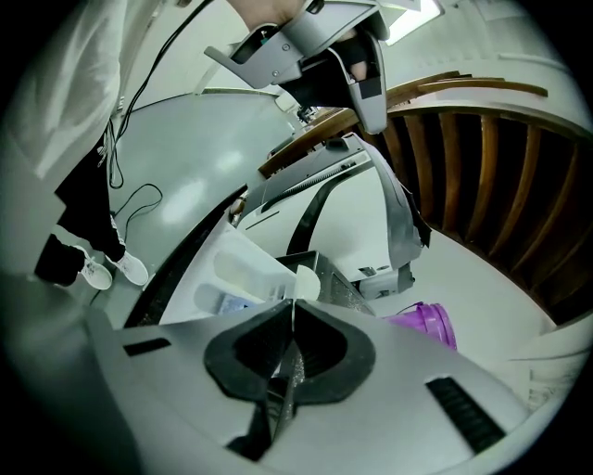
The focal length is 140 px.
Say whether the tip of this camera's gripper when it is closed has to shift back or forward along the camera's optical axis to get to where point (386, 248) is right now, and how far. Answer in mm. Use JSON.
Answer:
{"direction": "forward", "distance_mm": 292}

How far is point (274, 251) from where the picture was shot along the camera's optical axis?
1.815 ft

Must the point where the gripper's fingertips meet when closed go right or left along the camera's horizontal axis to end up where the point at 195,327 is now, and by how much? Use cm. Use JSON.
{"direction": "left", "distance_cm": 4.5}

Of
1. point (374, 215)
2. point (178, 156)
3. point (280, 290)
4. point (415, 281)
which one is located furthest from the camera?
point (415, 281)

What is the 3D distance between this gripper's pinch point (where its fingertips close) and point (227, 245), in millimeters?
114

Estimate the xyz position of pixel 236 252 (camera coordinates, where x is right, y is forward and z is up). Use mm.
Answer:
(-84, 187, -29)

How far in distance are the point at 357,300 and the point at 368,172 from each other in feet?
1.334

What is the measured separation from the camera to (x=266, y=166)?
1583 mm

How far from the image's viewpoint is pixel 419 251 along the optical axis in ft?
1.412

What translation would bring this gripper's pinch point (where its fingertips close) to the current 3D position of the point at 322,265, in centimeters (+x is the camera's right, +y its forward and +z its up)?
(5.2, 12.0, -0.2)

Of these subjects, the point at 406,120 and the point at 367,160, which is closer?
the point at 367,160

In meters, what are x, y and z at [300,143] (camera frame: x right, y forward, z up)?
(0.048, 1.310, 0.926)

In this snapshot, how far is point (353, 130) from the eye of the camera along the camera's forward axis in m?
1.293

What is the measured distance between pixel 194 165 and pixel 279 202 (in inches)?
34.81

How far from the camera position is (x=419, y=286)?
105.1 cm

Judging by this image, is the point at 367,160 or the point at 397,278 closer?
the point at 367,160

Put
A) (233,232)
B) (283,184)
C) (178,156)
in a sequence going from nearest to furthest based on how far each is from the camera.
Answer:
(233,232) < (283,184) < (178,156)

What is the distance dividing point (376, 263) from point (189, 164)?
4.503 feet

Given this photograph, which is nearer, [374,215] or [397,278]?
[374,215]

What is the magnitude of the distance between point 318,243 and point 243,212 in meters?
0.568

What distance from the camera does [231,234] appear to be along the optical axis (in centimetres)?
16.6

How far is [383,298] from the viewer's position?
1.195m

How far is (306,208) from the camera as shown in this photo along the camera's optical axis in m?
0.522

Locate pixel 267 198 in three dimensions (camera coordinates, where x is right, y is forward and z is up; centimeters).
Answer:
(-15.1, 71.4, 17.6)

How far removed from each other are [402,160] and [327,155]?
1105mm

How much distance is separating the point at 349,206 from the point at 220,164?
4.082ft

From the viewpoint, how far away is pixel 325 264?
236 mm
